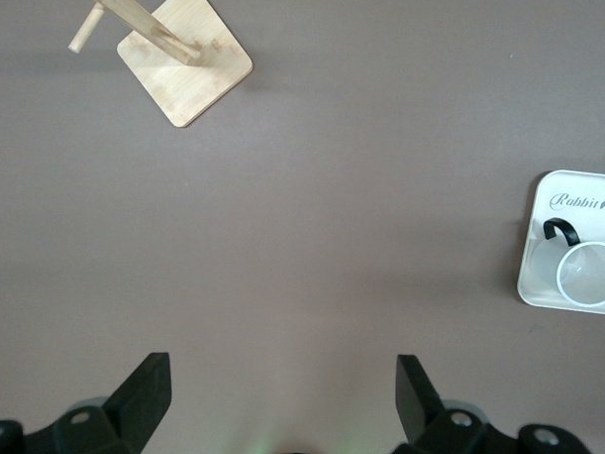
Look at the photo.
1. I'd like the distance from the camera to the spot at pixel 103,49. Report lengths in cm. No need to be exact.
I'd estimate 62cm.
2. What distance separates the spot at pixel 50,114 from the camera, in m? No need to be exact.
It's roughly 0.64m from the lens.
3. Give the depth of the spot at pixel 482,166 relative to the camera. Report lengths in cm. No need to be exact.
The spot at pixel 482,166 sits about 60cm away.
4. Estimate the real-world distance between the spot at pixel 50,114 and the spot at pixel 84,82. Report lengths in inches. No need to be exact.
Estimated: 3in.
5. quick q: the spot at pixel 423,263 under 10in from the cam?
No.
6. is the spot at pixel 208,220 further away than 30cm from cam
Yes.
